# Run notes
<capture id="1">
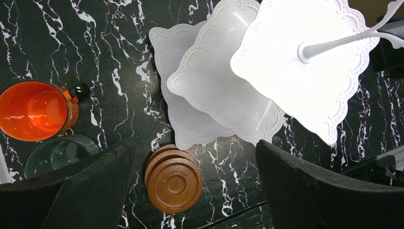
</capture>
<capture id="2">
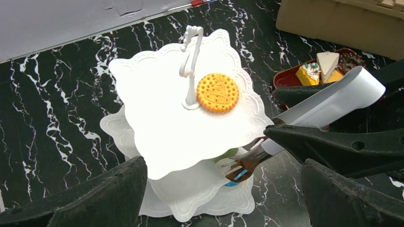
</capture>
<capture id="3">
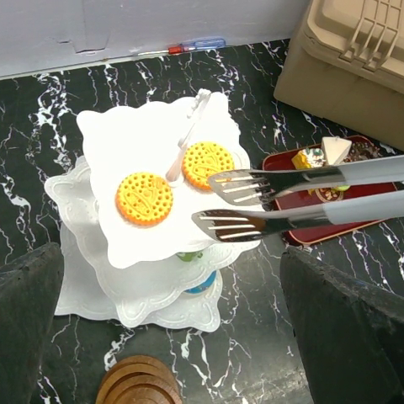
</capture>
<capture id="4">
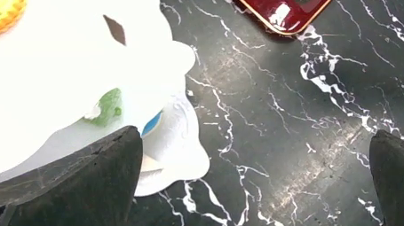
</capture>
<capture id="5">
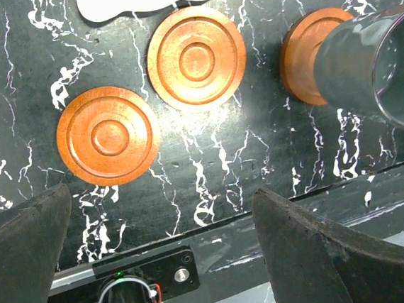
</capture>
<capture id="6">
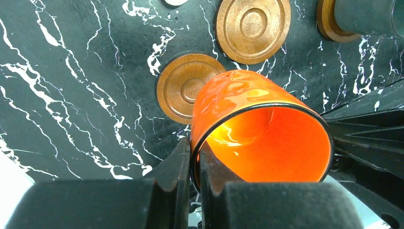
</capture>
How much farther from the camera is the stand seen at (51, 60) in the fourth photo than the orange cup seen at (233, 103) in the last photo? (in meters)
0.086 m

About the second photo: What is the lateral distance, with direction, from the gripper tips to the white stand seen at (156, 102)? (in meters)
left: 0.075 m

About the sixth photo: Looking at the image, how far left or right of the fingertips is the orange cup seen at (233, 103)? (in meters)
right: 0.023 m

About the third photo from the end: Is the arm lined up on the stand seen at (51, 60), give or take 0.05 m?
nope

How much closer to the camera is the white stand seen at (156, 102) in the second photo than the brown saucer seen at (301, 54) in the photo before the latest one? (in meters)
0.055 m

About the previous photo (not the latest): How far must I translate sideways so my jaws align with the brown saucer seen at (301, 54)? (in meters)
right: 0.158 m

